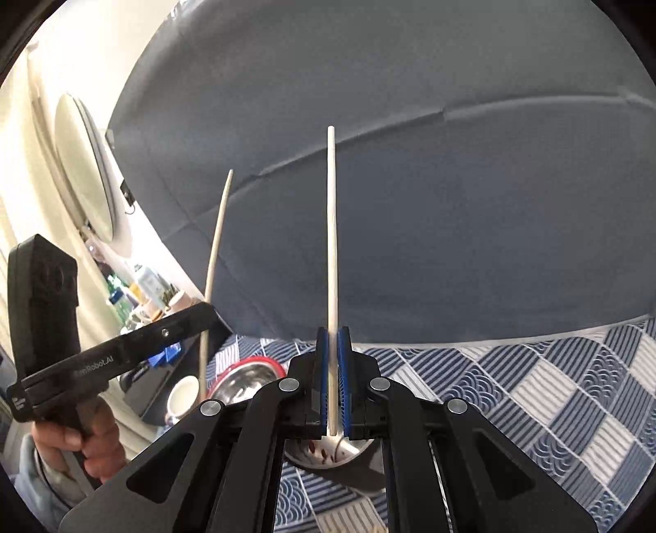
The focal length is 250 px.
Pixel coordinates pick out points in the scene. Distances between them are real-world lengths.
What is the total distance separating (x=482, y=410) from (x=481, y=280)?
6.68 inches

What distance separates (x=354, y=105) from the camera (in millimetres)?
185

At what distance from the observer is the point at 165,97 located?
237 millimetres

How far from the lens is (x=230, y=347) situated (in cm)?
59.1

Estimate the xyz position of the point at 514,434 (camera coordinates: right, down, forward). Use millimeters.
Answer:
(225, 194, 191)

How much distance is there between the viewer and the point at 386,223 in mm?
254

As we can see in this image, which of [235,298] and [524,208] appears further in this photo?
[235,298]

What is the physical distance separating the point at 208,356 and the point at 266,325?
215 mm

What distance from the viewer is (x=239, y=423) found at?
0.065 m

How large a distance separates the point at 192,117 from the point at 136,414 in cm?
64.1

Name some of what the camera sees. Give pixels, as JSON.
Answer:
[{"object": "cluttered shelf", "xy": [140, 295]}, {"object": "blue patterned tablecloth", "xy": [533, 390]}, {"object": "steel cup", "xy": [328, 453]}]

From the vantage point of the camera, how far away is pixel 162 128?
275 millimetres

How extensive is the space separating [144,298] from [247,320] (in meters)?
0.454

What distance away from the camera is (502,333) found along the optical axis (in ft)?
0.945

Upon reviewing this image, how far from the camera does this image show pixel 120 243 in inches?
25.08

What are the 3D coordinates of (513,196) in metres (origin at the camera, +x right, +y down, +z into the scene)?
(0.170, -0.070, 0.176)

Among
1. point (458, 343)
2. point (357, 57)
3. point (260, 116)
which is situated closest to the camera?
point (357, 57)

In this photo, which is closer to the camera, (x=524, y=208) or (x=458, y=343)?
(x=524, y=208)
